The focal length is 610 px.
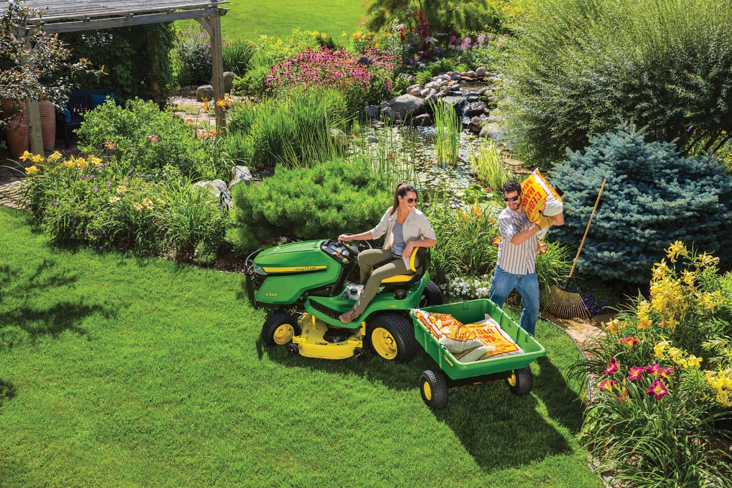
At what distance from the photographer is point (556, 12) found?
9383mm

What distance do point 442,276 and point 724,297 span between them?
260 centimetres

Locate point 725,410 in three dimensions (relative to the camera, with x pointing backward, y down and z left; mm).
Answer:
(-4207, 1145, -2468)

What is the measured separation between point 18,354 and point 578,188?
18.3 ft

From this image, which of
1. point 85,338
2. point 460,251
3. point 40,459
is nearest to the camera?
point 40,459

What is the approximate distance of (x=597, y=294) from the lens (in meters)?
6.31

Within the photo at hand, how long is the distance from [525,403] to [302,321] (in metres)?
2.02

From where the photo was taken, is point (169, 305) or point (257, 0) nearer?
point (169, 305)

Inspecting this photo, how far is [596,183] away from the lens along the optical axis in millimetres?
6313

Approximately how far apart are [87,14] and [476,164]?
622cm

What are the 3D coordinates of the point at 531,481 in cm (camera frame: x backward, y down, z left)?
(-401, 155, -108)

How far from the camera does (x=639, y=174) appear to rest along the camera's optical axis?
6.40m

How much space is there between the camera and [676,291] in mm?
4399

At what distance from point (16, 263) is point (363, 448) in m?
4.62

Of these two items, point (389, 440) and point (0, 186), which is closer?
point (389, 440)

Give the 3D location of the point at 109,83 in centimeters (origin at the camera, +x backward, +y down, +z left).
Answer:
(-1216, -318, 510)

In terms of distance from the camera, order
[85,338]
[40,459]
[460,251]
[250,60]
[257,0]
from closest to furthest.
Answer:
[40,459], [85,338], [460,251], [250,60], [257,0]

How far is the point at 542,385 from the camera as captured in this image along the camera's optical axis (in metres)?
4.94

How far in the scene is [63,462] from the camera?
13.4 feet

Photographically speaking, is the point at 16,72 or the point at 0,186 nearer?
the point at 16,72

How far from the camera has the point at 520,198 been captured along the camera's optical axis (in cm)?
488

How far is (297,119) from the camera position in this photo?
9.34m

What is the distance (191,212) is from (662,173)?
16.8 ft
